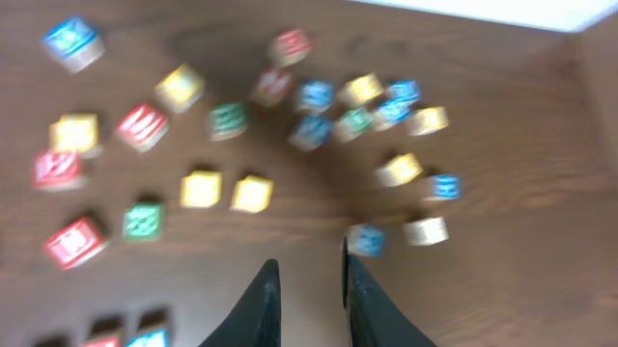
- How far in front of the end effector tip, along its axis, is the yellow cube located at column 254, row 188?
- 23.1 centimeters
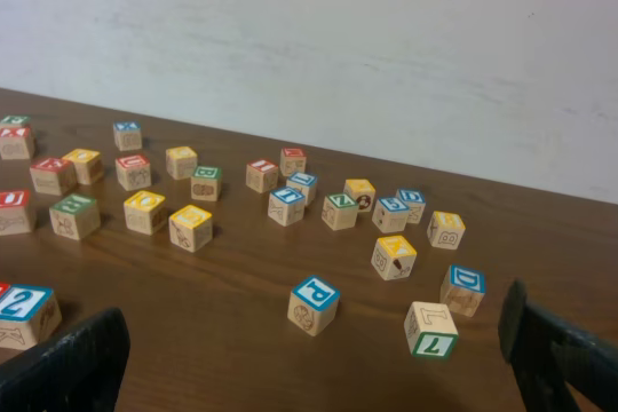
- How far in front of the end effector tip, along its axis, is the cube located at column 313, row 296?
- 16.5 centimeters
